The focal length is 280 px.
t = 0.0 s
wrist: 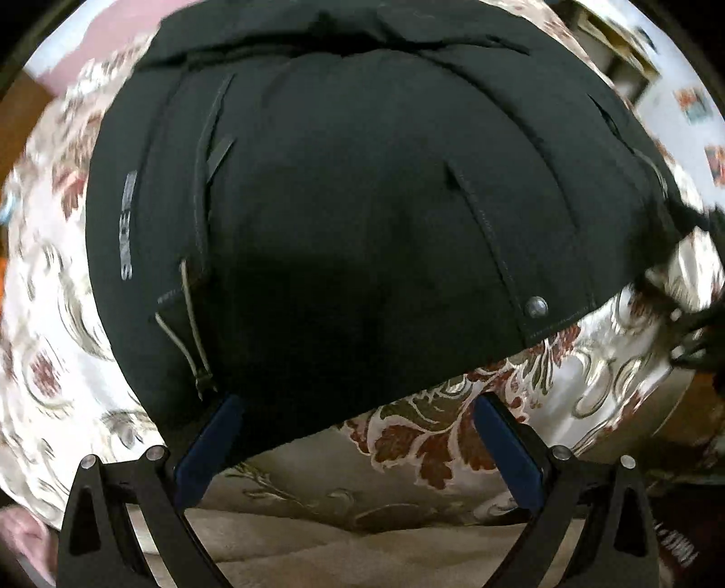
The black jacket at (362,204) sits 12.8 centimetres from the camera.
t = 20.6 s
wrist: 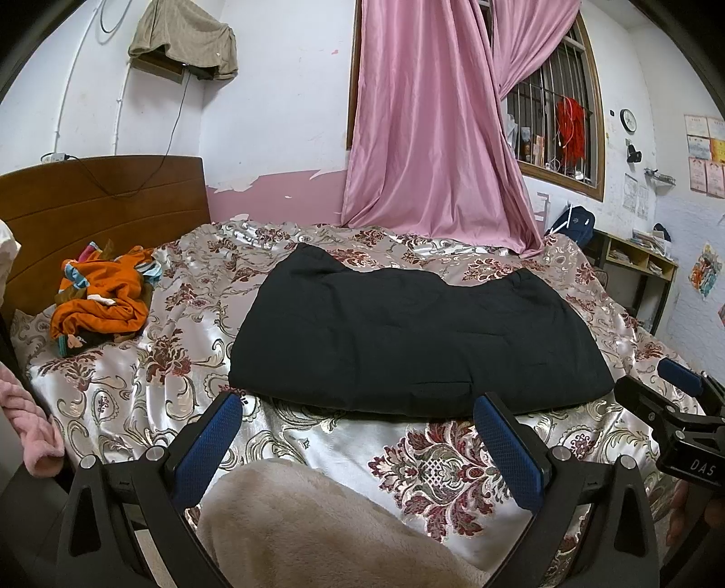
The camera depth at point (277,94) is 117.4 centimetres.
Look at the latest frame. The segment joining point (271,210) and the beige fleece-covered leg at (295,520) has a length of 161.6 centimetres.
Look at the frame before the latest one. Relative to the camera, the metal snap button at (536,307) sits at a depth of 12.6 centimetres.
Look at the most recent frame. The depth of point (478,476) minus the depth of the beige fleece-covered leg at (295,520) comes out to 12.7 centimetres.
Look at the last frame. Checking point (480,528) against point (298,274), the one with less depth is point (480,528).
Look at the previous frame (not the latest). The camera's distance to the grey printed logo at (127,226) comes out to 11.7 centimetres.
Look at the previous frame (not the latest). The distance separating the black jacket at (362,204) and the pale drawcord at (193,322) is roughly 10.3 centimetres.
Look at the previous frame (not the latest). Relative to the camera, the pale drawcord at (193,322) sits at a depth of 12.3 centimetres.
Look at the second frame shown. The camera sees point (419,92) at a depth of 105.8 centimetres.
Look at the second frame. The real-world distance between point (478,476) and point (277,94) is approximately 181.5 centimetres.
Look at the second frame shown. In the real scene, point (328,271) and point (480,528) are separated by 39.7 centimetres, point to point.
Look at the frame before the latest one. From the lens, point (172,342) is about 12.2 centimetres away.
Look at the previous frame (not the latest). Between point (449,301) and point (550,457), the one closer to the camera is point (550,457).
